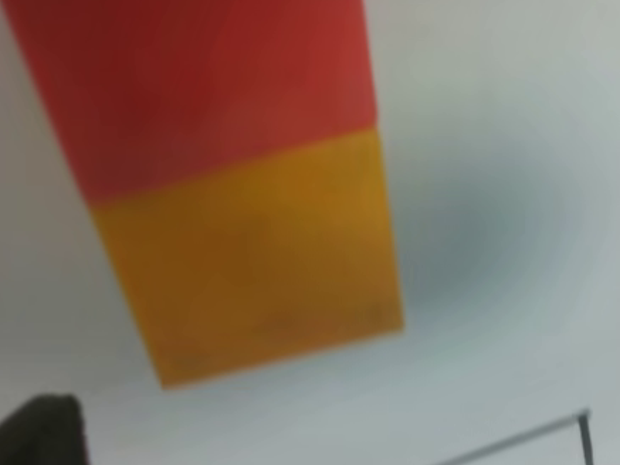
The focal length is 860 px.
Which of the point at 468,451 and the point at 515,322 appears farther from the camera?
the point at 468,451

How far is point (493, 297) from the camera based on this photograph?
0.664 ft

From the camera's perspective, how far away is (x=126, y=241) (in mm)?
130

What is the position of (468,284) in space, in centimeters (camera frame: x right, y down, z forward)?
(3.7, 1.2, 19.8)

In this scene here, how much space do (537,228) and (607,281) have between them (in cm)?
2.9

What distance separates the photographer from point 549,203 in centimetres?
18.8

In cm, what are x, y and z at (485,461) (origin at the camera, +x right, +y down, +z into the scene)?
(4.9, 6.3, 24.0)

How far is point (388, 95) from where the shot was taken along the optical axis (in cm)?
16.1

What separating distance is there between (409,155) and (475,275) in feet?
0.130

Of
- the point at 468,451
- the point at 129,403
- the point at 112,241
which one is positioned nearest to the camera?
the point at 112,241

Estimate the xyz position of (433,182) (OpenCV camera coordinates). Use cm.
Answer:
(2.6, -1.0, 17.7)

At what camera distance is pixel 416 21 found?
154mm

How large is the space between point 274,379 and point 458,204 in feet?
0.200

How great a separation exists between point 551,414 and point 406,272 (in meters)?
0.074

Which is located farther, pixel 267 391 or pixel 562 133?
pixel 267 391

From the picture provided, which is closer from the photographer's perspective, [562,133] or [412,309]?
[562,133]

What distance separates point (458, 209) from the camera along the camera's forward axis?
183 millimetres

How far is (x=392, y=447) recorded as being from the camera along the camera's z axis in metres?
0.229

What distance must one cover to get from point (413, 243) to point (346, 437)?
6.3cm

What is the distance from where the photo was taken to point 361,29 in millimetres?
147

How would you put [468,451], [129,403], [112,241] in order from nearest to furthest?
[112,241] → [129,403] → [468,451]

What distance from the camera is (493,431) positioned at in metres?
0.234
